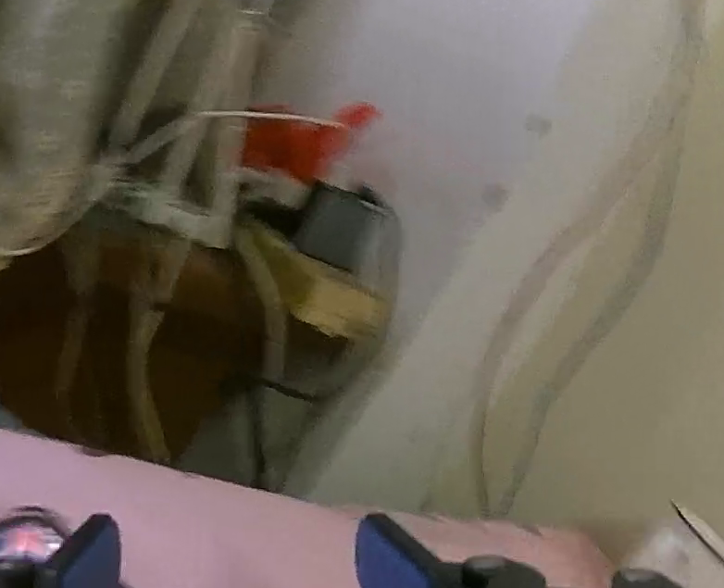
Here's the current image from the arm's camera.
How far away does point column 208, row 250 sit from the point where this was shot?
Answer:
0.492 m.
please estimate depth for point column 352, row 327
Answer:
0.500 m.
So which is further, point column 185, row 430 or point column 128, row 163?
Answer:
Point column 185, row 430.
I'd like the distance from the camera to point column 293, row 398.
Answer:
0.548 m.
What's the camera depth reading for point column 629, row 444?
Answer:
0.526 m.
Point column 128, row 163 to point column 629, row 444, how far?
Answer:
0.440 m.
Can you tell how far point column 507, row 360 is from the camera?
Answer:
0.601 m.
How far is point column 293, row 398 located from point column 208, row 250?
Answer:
0.141 m.
